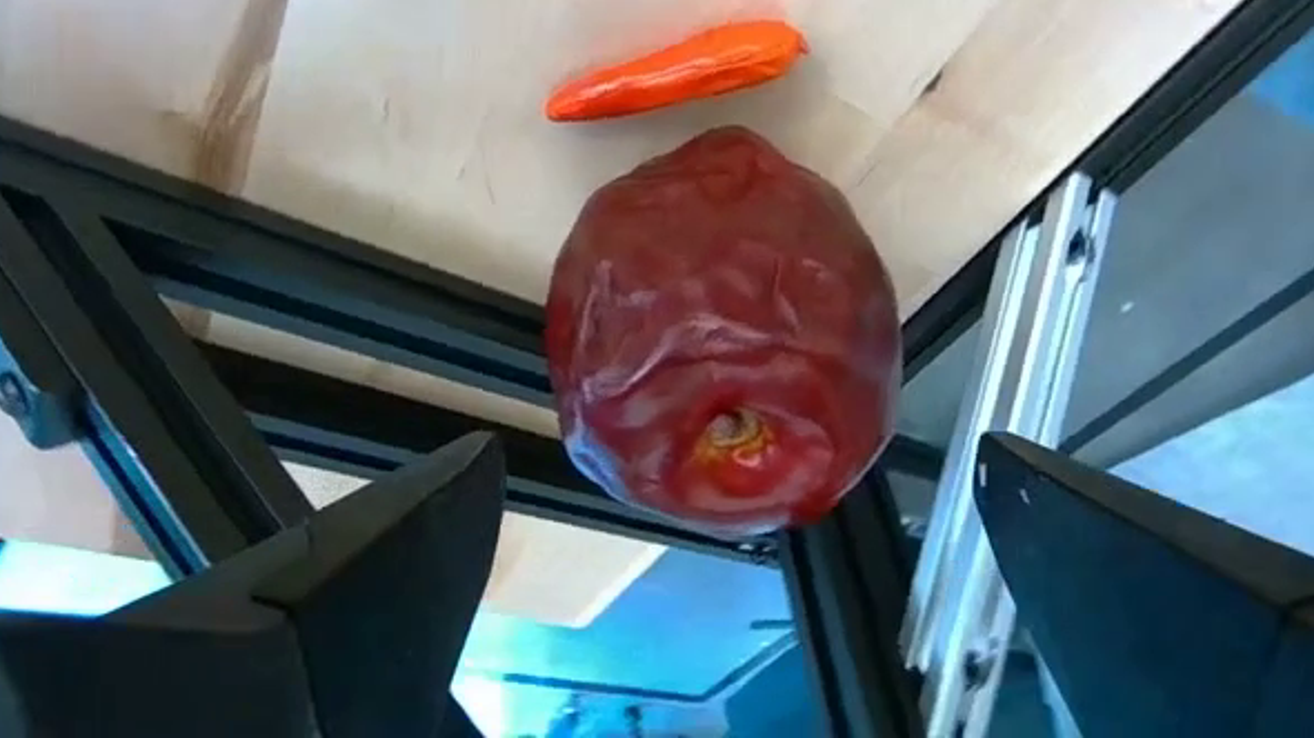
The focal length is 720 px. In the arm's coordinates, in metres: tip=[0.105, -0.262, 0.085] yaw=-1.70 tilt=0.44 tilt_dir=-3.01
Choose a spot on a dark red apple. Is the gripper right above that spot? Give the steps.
Dark red apple: at (723, 327)
Spot straight below the gripper: (728, 376)
Error right in the picture ~ 0.000 m
Error up in the picture ~ 0.006 m
Picture right, in the arm's axes = (cos(yaw), sin(yaw)) = (cos(-1.70), sin(-1.70)) = (-0.129, -0.992)
Picture up, in the arm's axes = (-sin(yaw), cos(yaw)) = (0.992, -0.129)
Move = error right * picture right + error up * picture up = 0.000 * (-0.129, -0.992) + 0.006 * (0.992, -0.129) = (0.006, -0.001) m
Goal = tip + move = (0.105, -0.262) + (0.006, -0.001) = (0.111, -0.263) m
Distance to move = sqrt(0.006**2 + (-0.001)**2) = 0.006 m
Lined up (within 0.02 m)? 0.006 < 0.02, so yes
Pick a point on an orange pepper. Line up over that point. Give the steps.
Orange pepper: at (679, 67)
Spot straight below the gripper: (728, 376)
Error right in the picture ~ 0.000 m
Error up in the picture ~ 0.023 m
Picture right, in the arm's axes = (cos(yaw), sin(yaw)) = (cos(-1.70), sin(-1.70)) = (-0.129, -0.992)
Picture up, in the arm's axes = (-sin(yaw), cos(yaw)) = (0.992, -0.129)
Move = error right * picture right + error up * picture up = 0.000 * (-0.129, -0.992) + 0.023 * (0.992, -0.129) = (0.023, -0.003) m
Goal = tip + move = (0.105, -0.262) + (0.023, -0.003) = (0.128, -0.265) m
Distance to move = sqrt(0.023**2 + (-0.003)**2) = 0.023 m
Already lined up (within 0.02 m)? 0.023 >= 0.02, so no
